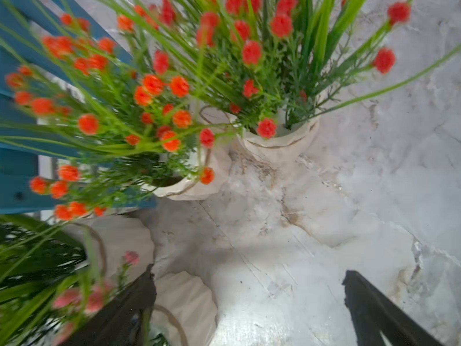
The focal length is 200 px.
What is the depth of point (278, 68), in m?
0.109
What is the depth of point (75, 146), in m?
0.115
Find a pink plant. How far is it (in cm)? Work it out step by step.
Pixel: (70, 298)
Edges: (54, 301), (80, 295)
Size in pixels = √((80 - 54)² + (301 - 295)²) = 27 px
Real size ≈ 1.4 cm
Distance = focal length × real size / size in pixels = 200 × 1.4 / 27 = 10.4 cm
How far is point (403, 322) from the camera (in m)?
0.063
